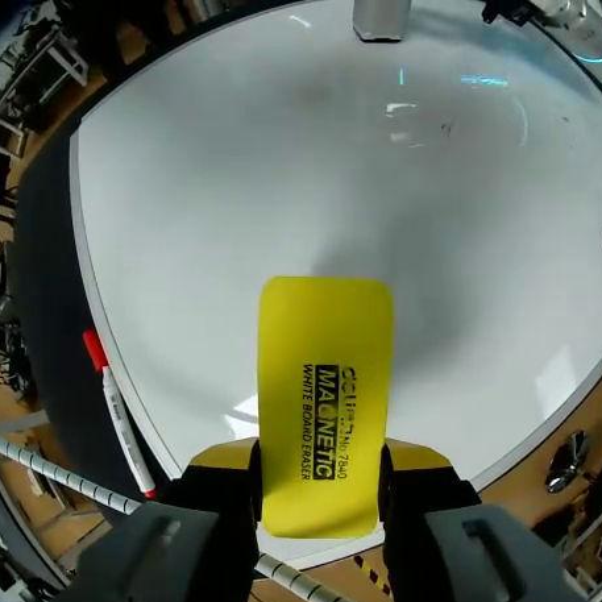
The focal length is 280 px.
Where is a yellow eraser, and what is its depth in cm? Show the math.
Position in the image: (323, 328)
Edges: (260, 408), (386, 408)
Size in the image = 386 − 260 = 126 px
Real size ≈ 4.4 cm
Depth = focal length × real size / size in the image = 280 × 4.4 / 126 = 9.8 cm
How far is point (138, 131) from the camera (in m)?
0.188
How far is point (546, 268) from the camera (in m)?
0.171
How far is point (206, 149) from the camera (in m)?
0.183
